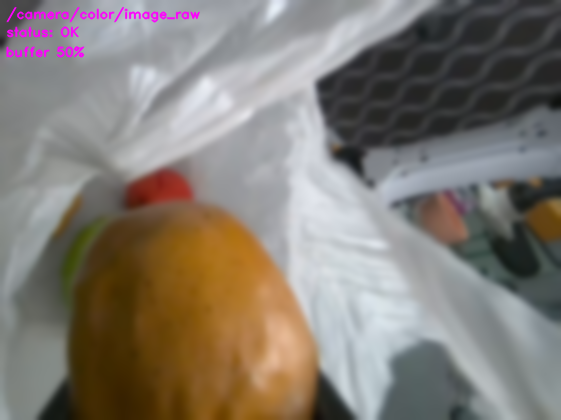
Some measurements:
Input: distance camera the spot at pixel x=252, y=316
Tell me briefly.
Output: The spot at pixel x=252, y=316 sits about 6.6 centimeters away.
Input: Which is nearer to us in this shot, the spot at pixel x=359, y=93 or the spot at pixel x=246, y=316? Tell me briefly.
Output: Going with the spot at pixel x=246, y=316.
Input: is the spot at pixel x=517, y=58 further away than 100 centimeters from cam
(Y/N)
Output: N
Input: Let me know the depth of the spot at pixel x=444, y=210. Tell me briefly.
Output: Its depth is about 87.4 centimeters.
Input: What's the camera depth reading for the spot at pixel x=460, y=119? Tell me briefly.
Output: About 71.5 centimeters.
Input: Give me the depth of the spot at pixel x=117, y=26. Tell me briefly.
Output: The spot at pixel x=117, y=26 sits about 11.8 centimeters away.
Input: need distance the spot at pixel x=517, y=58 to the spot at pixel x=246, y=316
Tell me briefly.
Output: I get 72.1 centimeters.
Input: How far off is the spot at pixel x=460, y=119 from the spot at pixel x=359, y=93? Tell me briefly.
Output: That's roughly 18.6 centimeters.
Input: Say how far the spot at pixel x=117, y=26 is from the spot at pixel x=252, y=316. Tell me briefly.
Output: 12.1 centimeters or so.
